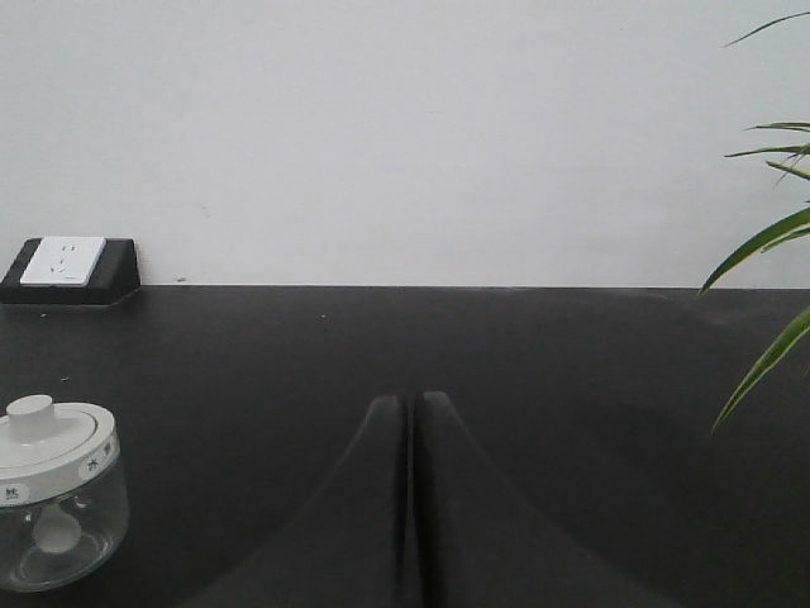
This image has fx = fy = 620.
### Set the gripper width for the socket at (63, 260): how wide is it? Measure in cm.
Approximately 8.9 centimeters.

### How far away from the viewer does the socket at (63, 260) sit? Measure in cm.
Estimated at 84.2 centimeters.

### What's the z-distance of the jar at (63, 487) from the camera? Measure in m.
About 0.335 meters.

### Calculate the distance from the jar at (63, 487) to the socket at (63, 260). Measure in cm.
Roughly 59.4 centimeters.

